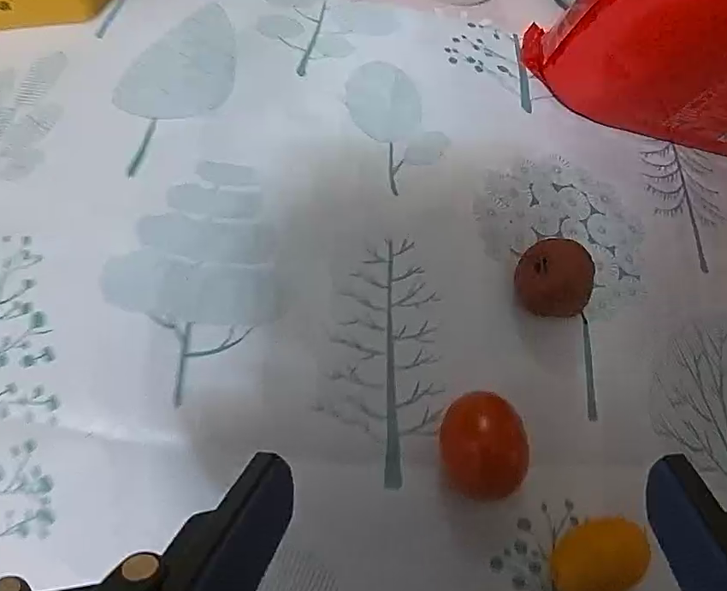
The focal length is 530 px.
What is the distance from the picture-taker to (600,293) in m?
0.22

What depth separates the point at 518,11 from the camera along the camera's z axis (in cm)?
29.3

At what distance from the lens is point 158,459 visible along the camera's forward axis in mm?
166

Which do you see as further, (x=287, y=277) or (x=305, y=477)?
(x=287, y=277)

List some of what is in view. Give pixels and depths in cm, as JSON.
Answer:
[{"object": "yellow-orange fruit", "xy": [601, 558], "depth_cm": 14.6}, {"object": "red tomato", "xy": [484, 445], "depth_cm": 15.6}, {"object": "dark red fruit", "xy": [554, 278], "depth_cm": 18.9}]

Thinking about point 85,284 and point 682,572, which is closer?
point 682,572

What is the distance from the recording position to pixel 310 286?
19.9 centimetres

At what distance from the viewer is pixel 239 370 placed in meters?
0.18

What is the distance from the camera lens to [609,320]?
0.698 ft

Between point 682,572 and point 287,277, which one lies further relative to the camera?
point 287,277

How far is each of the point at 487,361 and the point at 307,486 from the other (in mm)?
83

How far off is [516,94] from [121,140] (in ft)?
0.65

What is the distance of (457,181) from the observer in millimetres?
228

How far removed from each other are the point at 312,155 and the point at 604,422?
166mm

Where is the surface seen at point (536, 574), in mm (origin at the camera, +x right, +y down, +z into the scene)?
(60, 103, 166)

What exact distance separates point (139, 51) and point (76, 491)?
0.20 meters

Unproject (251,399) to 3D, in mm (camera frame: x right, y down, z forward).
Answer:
(-40, 35, 179)

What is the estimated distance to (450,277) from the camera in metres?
0.21
